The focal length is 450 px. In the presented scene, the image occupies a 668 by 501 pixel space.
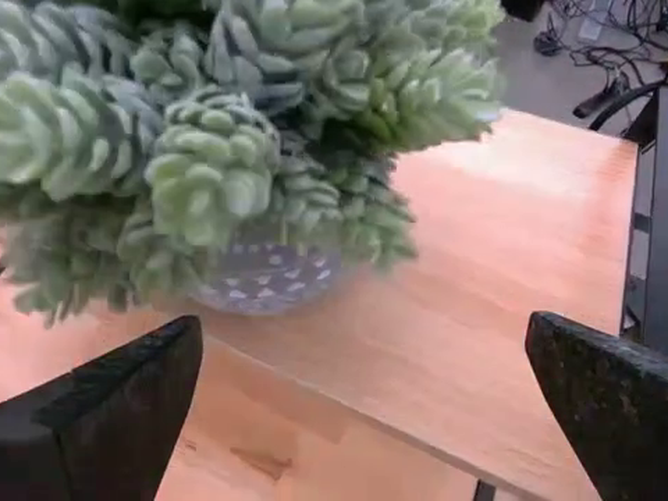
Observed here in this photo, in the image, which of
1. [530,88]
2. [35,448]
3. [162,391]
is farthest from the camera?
[530,88]

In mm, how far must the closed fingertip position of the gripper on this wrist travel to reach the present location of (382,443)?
212

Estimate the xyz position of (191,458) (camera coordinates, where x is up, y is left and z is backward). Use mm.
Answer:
(-132, 91, -279)

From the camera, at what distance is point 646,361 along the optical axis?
0.078m

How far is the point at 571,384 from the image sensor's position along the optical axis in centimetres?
9.1

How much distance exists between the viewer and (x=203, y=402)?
0.300m

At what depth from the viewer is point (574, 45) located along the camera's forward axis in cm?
187.9

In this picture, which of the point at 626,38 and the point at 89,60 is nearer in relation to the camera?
the point at 89,60

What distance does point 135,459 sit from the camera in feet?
0.246

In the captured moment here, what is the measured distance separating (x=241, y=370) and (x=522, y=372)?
0.200 m

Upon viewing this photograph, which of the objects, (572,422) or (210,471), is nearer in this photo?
(572,422)

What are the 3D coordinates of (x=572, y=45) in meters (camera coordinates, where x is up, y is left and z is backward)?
(0.851, -0.987, -1.879)

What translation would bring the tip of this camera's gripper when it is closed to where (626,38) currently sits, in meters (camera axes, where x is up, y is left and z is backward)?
(0.927, -1.245, -1.836)

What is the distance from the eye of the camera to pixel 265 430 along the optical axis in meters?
0.292

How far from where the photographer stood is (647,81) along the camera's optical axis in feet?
5.804

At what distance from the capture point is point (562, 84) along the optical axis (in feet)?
5.691

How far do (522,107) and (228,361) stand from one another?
64.09 inches

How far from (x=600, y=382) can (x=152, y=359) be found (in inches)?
3.22

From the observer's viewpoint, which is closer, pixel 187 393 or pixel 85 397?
pixel 85 397

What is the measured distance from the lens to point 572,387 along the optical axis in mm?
90

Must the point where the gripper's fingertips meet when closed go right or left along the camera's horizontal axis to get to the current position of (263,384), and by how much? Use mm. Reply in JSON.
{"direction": "left", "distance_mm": 56}

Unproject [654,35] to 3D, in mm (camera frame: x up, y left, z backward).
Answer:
(929, -1384, -1967)

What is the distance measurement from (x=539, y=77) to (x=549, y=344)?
1.944 metres

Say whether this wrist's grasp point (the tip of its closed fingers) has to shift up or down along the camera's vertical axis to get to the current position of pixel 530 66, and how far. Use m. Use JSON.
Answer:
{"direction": "up", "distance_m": 0.751}

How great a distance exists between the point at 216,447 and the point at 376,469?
103 mm

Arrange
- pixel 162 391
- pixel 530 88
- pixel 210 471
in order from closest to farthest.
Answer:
pixel 162 391
pixel 210 471
pixel 530 88

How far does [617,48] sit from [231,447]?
226.0 cm
